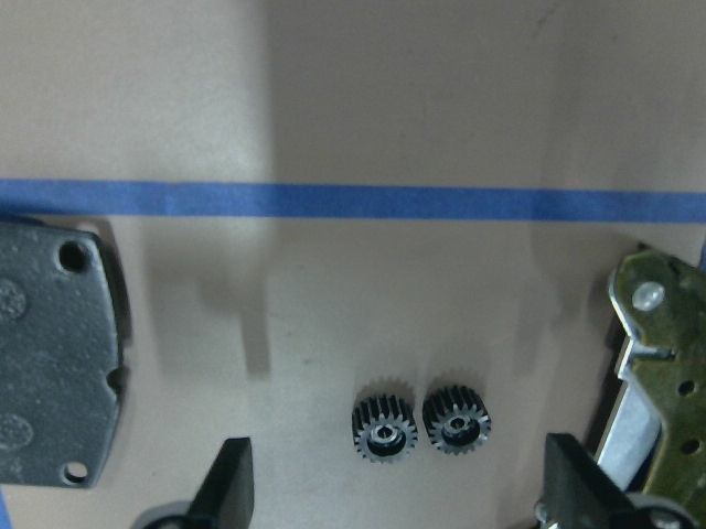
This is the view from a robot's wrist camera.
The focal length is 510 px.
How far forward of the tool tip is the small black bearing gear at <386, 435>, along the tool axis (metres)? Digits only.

0.012

